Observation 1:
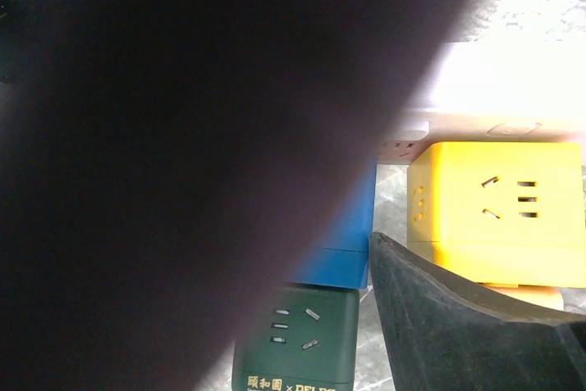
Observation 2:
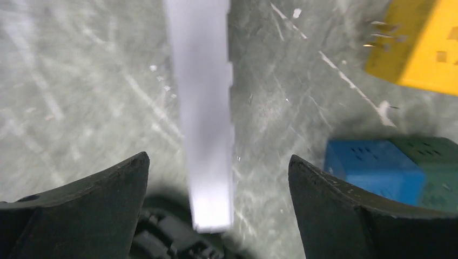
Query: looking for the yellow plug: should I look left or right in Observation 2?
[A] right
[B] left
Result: [A]
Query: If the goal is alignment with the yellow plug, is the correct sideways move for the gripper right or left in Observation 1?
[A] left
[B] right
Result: [B]
